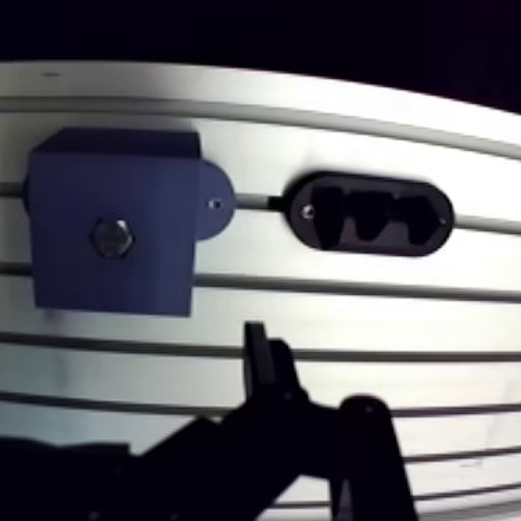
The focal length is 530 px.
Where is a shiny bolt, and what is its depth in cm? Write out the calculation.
Location: (111, 236)
Edge pixels: (92, 240), (132, 237)
Span in the image = √((132 - 92)² + (240 - 237)²) = 40 px
True span ≈ 1.8 cm
Depth = focal length × true span / span in the image = 530 × 1.8 / 40 = 23.9 cm
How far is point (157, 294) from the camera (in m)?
0.24
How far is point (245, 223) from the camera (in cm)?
30.3
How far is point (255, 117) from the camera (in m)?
0.28
